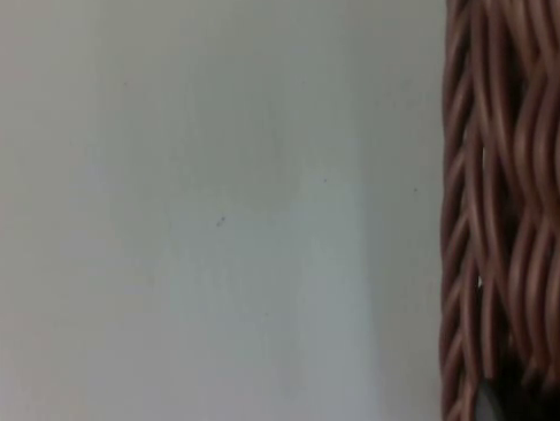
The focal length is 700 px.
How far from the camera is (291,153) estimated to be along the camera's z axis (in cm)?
24.1

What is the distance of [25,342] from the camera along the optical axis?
208mm

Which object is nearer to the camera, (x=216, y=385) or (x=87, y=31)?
(x=87, y=31)

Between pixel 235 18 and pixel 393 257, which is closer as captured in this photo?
pixel 235 18

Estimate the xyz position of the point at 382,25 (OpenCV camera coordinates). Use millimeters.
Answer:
(36, -65, 253)

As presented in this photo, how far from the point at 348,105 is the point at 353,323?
0.260 ft

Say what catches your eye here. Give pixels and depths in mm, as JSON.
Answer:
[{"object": "woven basket wall", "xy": [547, 175], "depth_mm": 161}]

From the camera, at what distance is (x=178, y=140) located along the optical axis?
0.224 meters

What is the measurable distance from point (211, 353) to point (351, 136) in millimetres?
90

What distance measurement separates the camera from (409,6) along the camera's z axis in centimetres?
25.7

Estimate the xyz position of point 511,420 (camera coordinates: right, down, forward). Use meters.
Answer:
(0.033, 0.030, 0.102)

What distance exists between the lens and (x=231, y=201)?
233mm

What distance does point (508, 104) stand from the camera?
0.562 feet

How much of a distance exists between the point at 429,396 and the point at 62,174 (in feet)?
0.534

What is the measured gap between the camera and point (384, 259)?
26.2cm

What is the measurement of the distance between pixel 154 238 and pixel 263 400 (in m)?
0.070

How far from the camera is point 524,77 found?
17.0 centimetres
